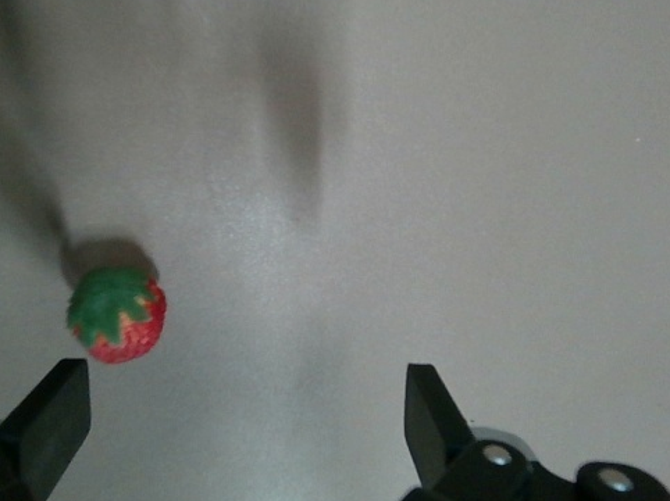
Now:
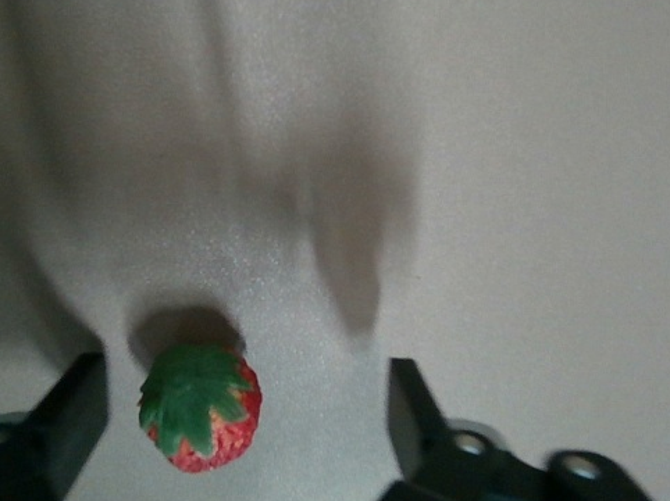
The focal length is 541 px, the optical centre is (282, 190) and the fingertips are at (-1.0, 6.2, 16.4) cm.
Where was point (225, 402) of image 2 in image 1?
[132, 307]
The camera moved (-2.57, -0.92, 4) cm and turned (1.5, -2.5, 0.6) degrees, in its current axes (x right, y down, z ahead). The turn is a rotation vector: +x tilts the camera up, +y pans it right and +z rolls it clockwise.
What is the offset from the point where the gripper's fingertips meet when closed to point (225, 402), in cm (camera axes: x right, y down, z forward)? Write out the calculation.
Same point in image 1: (132, 307)
Lens distortion: small
Corrected for the turn = (132, 307) rotated by (-1.5, 2.5, -0.6) degrees = (158, 322)
Parallax in y = 322 - 402 = -80 px
Pixels from centre = 322 - 190 = 132 px
Depth = (focal length * move down - pixels from centre * move ahead) / parallax = (541 * (-0.92) - 132 * 4) / (-80) = (-497.72 - 528) / (-80) = -1025.72 / (-80) = 12.8 cm
Right of the camera = (x - centre x) * depth / focal length = (225 - 282) * 12.8 / 541 = -1.3 cm
Down from the camera = (y - centre y) * depth / focal length = (402 - 190) * 12.8 / 541 = 5.0 cm
From the fingertips = (right, down, depth) - fingertips = (-1.3, 5.0, 12.8) - (-1.0, 6.2, 16.4) = (-0.3, -1.2, -3.6) cm
Would closing now pinch that exact spot? maybe
